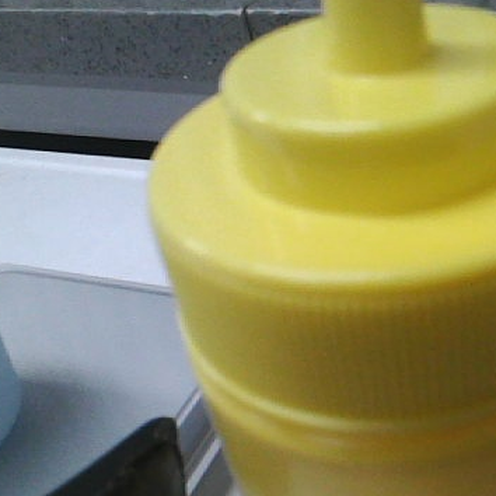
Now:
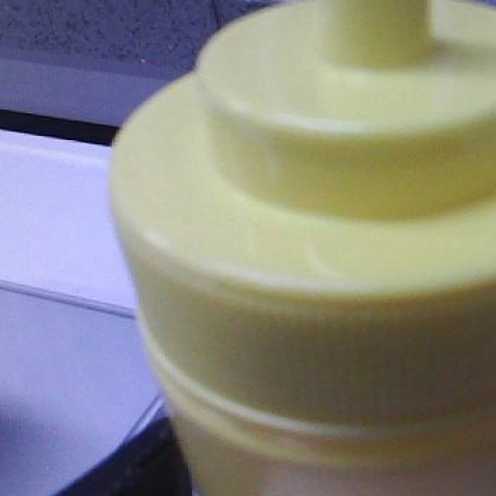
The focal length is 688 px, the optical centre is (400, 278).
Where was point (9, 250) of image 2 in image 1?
[74, 253]
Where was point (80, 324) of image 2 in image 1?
[142, 303]
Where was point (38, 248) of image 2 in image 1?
[100, 250]
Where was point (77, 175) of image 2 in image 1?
[131, 187]
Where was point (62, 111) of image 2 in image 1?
[115, 130]
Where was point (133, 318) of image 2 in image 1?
hidden
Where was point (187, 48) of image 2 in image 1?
[224, 62]
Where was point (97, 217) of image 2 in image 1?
[150, 221]
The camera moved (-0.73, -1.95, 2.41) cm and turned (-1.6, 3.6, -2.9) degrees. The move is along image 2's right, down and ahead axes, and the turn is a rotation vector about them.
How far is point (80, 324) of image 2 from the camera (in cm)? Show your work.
In image 1: (142, 303)
Lens distortion: small
With the camera's turn undone = (142, 303) rotated by (1.6, -3.6, 2.9) degrees = (91, 270)
Shift in y = 270 - 324 = -54 px
Pixels from centre = 270 - 278 = -8 px
Depth = (focal length * move down - pixels from centre * move ahead) / shift = (688 * (-1.95) - (-8) * 2.41) / (-54) = (-1341.6 - (-19.28)) / (-54) = -1322.32 / (-54) = 24.5 cm
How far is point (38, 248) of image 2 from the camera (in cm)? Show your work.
In image 1: (100, 250)
Lens distortion: small
With the camera's turn undone = (100, 250) rotated by (1.6, -3.6, 2.9) degrees = (49, 213)
Shift in y = 213 - 248 = -35 px
Pixels from centre = 213 - 278 = -65 px
Depth = (focal length * move down - pixels from centre * move ahead) / shift = (688 * (-1.95) - (-65) * 2.41) / (-35) = (-1341.6 - (-156.65)) / (-35) = -1184.95 / (-35) = 33.9 cm
